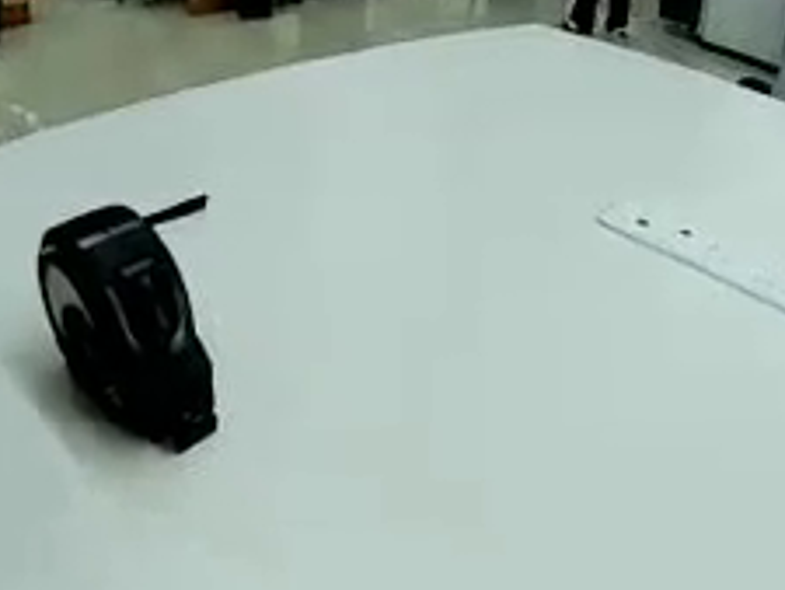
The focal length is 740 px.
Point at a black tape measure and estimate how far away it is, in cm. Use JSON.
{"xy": [113, 284], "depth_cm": 28.8}
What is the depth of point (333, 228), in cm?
48.1
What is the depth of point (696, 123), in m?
0.719
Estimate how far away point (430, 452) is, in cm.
31.5
